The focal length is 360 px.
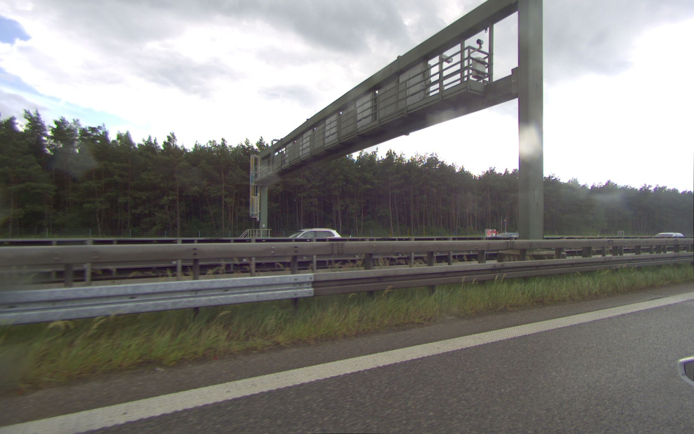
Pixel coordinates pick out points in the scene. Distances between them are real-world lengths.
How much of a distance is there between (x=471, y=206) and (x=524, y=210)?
190 ft

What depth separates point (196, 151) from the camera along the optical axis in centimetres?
4818

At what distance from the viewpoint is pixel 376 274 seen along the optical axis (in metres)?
5.48

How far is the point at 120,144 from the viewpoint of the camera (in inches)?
1699

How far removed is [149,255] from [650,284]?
11.0 m

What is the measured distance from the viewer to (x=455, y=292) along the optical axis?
238 inches

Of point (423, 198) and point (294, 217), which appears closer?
point (423, 198)

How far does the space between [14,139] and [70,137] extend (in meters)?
10.8

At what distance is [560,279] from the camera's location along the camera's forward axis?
7.84 metres

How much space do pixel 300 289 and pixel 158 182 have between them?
45.5 metres

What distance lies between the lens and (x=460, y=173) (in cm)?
6442

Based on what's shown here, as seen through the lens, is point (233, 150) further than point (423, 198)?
No

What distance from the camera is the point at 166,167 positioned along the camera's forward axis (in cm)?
4326

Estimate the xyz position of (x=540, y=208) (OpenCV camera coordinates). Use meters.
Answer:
(5.23, -0.30, 9.74)

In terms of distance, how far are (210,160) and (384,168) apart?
85.1ft

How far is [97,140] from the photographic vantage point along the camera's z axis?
1781 inches

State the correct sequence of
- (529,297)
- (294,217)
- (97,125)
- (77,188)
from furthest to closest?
(294,217), (97,125), (77,188), (529,297)

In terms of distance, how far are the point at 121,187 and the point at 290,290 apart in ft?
170

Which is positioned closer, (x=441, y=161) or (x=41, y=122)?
(x=41, y=122)

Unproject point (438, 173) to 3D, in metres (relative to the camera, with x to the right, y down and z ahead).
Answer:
(16.23, -8.07, 64.78)

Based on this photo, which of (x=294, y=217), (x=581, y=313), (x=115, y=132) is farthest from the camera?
(x=294, y=217)

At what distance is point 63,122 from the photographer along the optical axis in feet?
154

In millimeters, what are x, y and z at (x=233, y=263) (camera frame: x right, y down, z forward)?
(-1573, 570, 4809)
